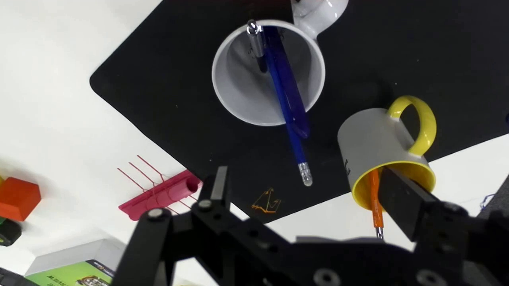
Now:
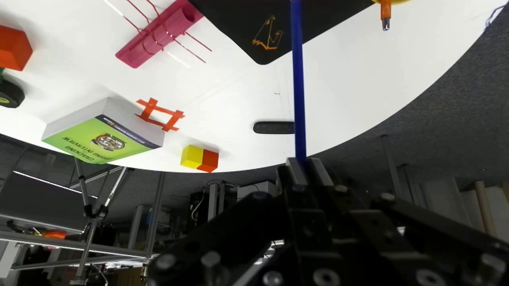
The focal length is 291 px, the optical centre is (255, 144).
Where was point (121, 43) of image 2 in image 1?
[125, 198]
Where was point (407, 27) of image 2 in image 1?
hidden
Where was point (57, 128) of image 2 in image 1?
[45, 266]
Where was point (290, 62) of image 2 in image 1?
[288, 223]
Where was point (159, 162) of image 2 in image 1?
out of view
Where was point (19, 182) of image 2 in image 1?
out of view
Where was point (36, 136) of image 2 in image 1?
[22, 267]
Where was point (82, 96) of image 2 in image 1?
[79, 236]
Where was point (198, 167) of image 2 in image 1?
out of view
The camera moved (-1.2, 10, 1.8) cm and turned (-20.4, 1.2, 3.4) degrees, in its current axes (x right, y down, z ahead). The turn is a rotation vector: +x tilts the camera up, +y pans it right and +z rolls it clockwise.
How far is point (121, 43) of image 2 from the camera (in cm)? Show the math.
Match in image 1: (125, 198)
Lens distortion: small
With the camera's turn undone = (125, 198) rotated by (20.4, -1.2, -3.4) degrees = (119, 101)
Disparity in y = 101 - 43 = 58 px
Pixels from centre = 101 - 144 = -43 px
Depth = (focal length * move down - pixels from centre * move ahead) / disparity = (291 * 10 - (-43) * 1.8) / 58 = (2910 - (-77.4)) / 58 = 2987.4 / 58 = 51.5 cm
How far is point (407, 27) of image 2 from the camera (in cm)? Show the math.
Match in image 1: hidden, so can't triangulate
Estimated depth ~ 46.1 cm
